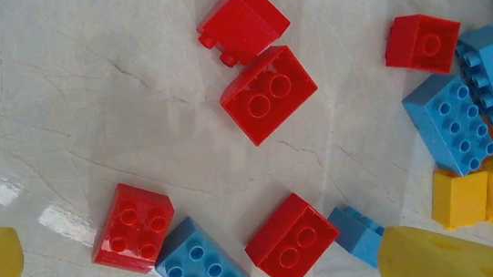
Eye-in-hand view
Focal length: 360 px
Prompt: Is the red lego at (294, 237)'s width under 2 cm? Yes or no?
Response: no

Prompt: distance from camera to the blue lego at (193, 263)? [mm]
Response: 201 mm

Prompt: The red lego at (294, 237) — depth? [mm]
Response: 212 mm

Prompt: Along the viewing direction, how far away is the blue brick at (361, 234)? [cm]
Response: 21.2 cm

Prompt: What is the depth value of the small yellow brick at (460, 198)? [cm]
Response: 24.6 cm

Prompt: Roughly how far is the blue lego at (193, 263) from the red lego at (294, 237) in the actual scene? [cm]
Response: 6.2 cm

